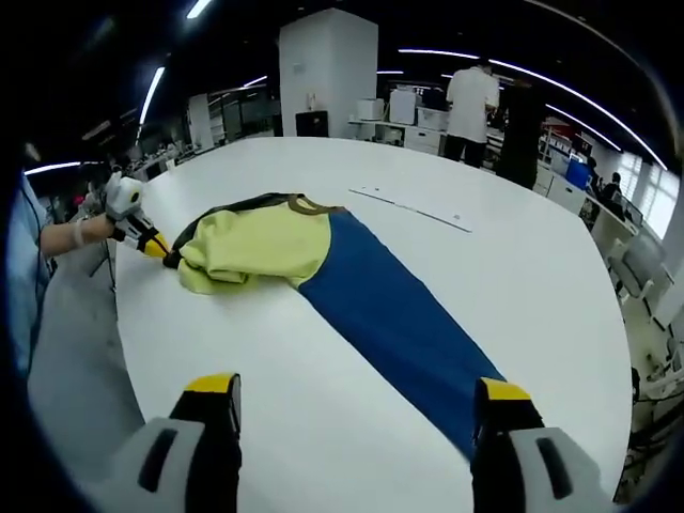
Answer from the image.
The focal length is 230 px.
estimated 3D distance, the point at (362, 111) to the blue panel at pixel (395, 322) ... 105.9 in
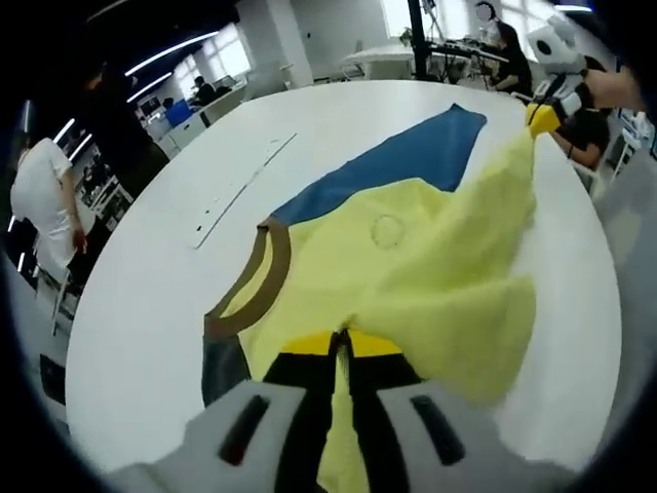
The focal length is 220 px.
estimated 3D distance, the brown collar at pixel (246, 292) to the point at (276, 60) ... 172.6 in
